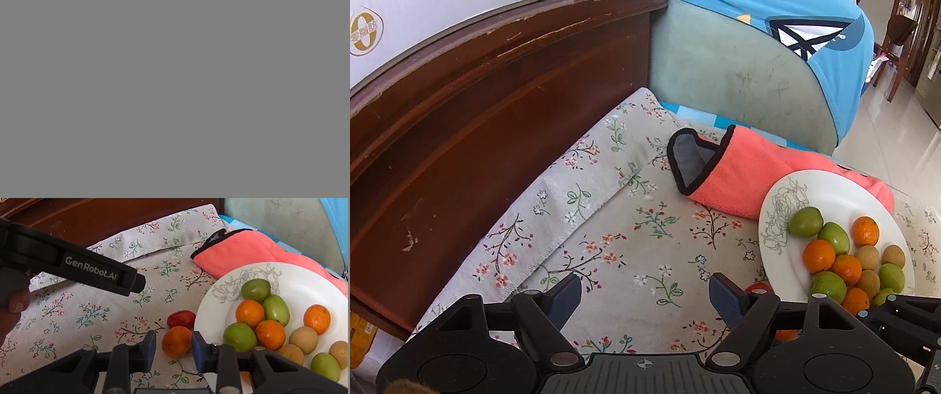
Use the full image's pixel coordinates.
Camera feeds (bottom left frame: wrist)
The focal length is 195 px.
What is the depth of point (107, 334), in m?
0.212
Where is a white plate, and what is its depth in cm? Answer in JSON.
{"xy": [312, 281], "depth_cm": 20.4}
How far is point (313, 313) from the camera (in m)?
0.158
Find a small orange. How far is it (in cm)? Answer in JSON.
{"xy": [176, 342], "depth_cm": 17.0}
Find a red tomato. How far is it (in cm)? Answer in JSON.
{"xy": [180, 319], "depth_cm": 19.8}
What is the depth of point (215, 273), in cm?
26.0
